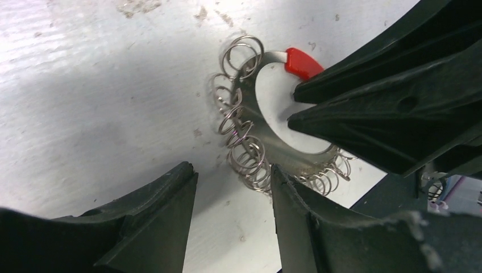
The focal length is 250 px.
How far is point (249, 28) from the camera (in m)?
0.158
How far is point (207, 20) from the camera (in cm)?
14.2
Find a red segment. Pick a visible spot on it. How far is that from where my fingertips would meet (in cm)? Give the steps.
Where the fingertips would meet: pixel (231, 167), depth: about 14.9 cm
Red segment: pixel (302, 65), depth: about 18.5 cm
Forward = object depth - fingertip depth = 18.5 - 14.9 = 3.6 cm
Right of the fingertips: about 5.2 cm
Down from the fingertips: about -7.3 cm
Straight-line distance = sqrt(forward^2 + right^2 + down^2) = sqrt(3.6^2 + 5.2^2 + (-7.3)^2) = 9.7 cm
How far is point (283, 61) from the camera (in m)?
0.178
